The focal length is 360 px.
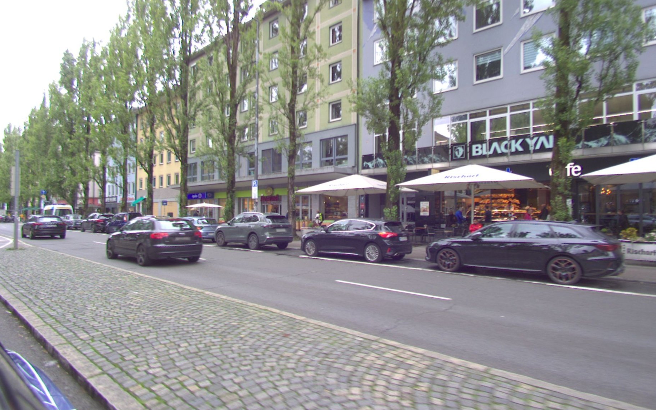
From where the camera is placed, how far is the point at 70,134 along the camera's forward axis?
5302cm

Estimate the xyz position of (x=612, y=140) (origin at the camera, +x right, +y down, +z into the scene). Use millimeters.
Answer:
(11982, -2662, 15217)

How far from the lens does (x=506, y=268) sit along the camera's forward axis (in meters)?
8.94

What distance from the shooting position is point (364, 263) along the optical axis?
11.6 metres

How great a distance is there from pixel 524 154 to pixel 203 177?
3238 centimetres

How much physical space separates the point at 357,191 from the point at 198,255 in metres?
12.2

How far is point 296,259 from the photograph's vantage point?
41.1 feet

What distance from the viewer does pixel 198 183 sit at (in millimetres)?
36648

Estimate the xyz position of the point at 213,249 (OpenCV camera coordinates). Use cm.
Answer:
(-310, 119, 966)

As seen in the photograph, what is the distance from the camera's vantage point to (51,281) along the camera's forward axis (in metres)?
7.10

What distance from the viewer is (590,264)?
25.8ft

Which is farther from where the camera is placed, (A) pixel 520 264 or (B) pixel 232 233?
(B) pixel 232 233

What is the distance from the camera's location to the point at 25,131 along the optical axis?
7071 centimetres

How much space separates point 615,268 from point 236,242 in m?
13.3

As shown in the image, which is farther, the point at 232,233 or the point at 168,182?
the point at 168,182

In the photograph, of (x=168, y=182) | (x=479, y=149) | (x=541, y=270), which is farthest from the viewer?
(x=168, y=182)

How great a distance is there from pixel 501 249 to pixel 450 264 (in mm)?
1351

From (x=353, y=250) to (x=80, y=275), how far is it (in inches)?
298

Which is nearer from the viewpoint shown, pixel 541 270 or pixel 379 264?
pixel 541 270

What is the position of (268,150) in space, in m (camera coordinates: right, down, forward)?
(-5.35, -4.81, 31.99)

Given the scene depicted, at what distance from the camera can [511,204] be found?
21.7 m

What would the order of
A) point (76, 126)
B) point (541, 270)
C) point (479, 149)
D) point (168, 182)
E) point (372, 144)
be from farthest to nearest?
point (76, 126) > point (168, 182) > point (372, 144) > point (479, 149) > point (541, 270)

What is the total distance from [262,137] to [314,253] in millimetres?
21869
